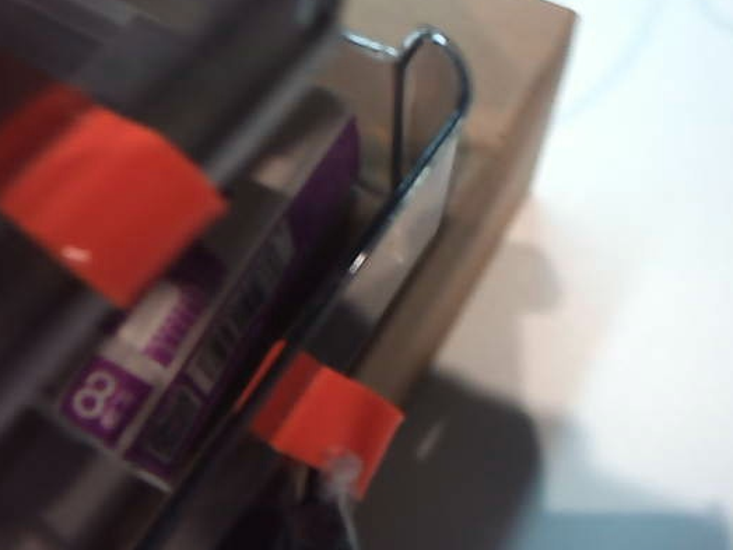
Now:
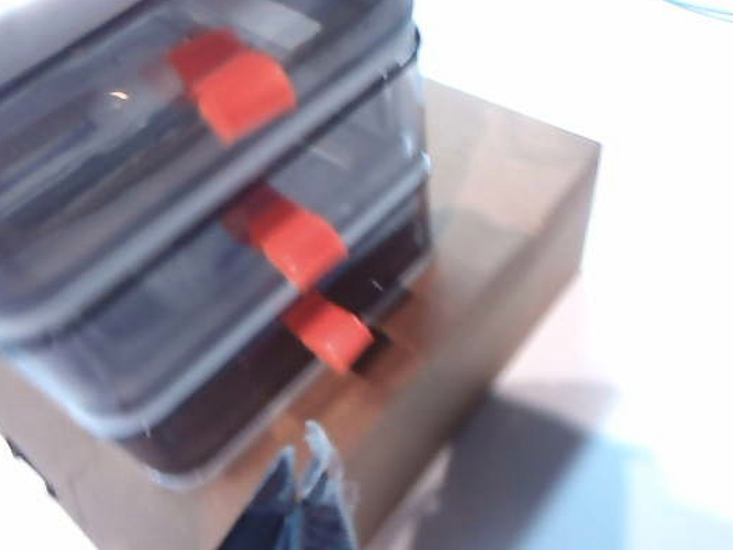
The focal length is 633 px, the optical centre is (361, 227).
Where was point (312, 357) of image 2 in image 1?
hidden
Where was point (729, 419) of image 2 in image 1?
[726, 393]
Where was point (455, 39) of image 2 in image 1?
out of view
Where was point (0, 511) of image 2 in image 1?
out of view
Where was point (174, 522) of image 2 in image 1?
out of view
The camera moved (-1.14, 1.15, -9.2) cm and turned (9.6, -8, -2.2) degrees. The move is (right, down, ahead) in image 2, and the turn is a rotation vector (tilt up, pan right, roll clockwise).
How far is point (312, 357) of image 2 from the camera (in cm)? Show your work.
Same point in image 1: hidden, so can't triangulate
Depth by eye: about 21.3 cm
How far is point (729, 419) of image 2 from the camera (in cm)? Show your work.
Same point in image 1: (726, 393)
Lens distortion: small
Without the rotation = (726, 393) rotated by (-9.6, 8, 2.2) degrees = (876, 556)
Parallax in x = 876 - 729 = 147 px
Pixels from centre = 876 - 361 = 515 px
Depth = (focal length * move right - pixels from centre * move ahead) / parallax = (633 * (-1.14) - 515 * (-9.2)) / 147 = (-721.62 - (-4738)) / 147 = 4016.38 / 147 = 27.3 cm
